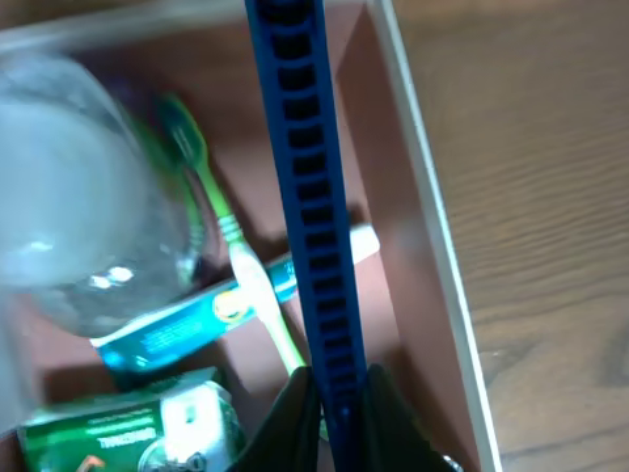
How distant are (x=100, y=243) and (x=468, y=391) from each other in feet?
0.415

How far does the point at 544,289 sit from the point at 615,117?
0.357 feet

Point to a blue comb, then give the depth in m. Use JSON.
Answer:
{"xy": [305, 197], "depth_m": 0.069}

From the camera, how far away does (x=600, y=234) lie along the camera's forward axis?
0.241 m

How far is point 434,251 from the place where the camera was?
14.4 cm

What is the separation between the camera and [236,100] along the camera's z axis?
0.219m

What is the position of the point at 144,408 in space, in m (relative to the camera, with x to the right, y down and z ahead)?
(-0.075, 0.076, 0.190)

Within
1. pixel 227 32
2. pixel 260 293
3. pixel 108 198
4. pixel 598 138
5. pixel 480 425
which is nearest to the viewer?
pixel 108 198

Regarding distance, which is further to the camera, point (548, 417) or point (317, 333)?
point (548, 417)

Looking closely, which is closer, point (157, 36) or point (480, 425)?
point (480, 425)

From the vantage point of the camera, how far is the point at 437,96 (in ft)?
0.756

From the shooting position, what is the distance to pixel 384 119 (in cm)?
15.9

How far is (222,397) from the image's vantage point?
0.196 metres

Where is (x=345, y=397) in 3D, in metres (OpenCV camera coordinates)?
(0.006, 0.032, 0.083)

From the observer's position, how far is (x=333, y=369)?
0.266 ft

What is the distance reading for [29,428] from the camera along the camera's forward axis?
7.39 inches

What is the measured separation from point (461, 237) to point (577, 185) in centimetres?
7.6

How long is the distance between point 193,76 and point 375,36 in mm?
112
